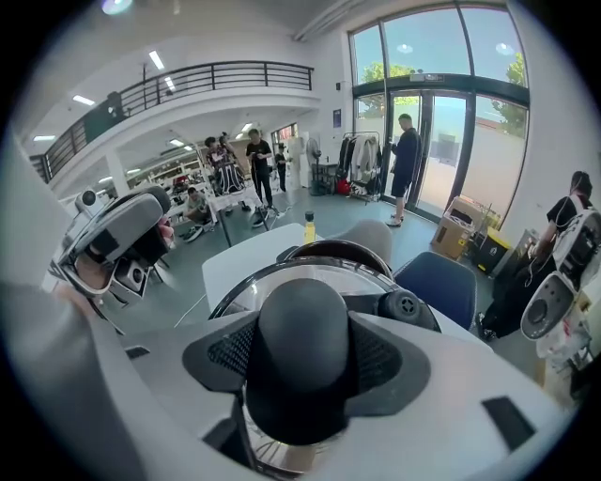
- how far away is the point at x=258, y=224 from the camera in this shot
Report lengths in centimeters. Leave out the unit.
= 295.0
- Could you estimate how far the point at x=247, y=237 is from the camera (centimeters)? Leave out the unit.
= 268.4
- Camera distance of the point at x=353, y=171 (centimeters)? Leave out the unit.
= 371.9
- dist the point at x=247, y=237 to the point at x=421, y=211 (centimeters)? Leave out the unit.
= 421.2
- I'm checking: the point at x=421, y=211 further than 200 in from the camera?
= No
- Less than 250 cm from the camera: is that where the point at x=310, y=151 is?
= No
